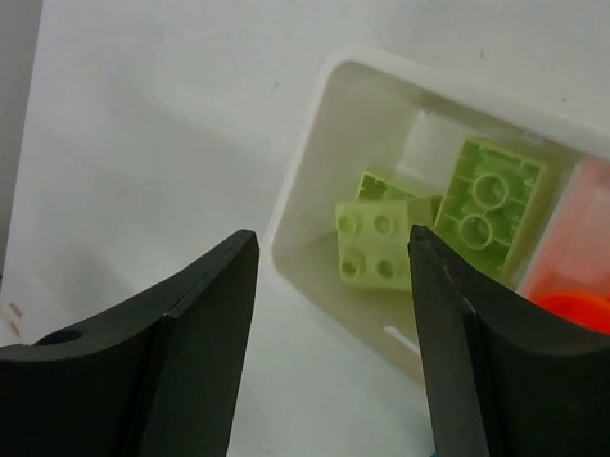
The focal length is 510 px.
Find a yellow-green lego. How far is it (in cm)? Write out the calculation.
Position in the image: (371, 227)
Edges: (383, 202), (383, 288)
Apparent span = 288 - 202 = 86 px
Actual span ≈ 3.1 cm
Distance from the camera = focal length * actual span / apparent span = 510 * 3.1 / 86 = 18.4 cm
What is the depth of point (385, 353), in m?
0.168
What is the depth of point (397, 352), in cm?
17.1
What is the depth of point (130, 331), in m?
0.075
